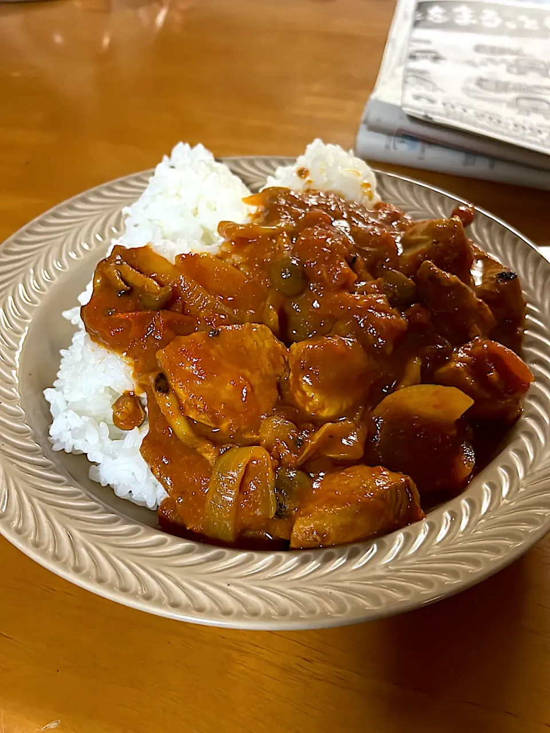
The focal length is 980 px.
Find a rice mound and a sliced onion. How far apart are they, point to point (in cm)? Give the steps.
Rice mound: at (170, 233), depth ≈ 45.6 cm
Sliced onion: at (232, 490), depth ≈ 34.5 cm
Gap across the image ≈ 11.1 cm
Depth gap = 45.6 - 34.5 = 11.1 cm
Straight-line distance = √(gap across the image² + depth gap²) = √(11.1² + 11.1²) = 15.7 cm
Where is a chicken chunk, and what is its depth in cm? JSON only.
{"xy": [356, 508], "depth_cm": 33.2}
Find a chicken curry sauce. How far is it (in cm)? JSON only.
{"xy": [312, 367], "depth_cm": 36.3}
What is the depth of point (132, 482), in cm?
38.2
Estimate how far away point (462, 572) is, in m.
0.313
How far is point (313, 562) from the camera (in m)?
0.325
